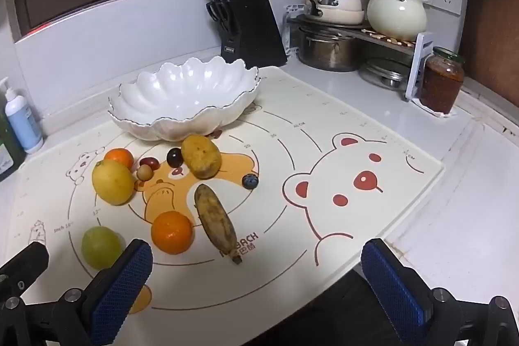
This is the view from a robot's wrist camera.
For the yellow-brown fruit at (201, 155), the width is 4.7 centimeters.
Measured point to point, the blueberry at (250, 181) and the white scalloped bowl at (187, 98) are 29.5 centimeters apart.
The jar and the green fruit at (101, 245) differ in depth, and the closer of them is the green fruit.
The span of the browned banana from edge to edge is 2.8 centimeters.
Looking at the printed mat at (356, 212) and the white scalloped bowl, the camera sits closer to the printed mat.
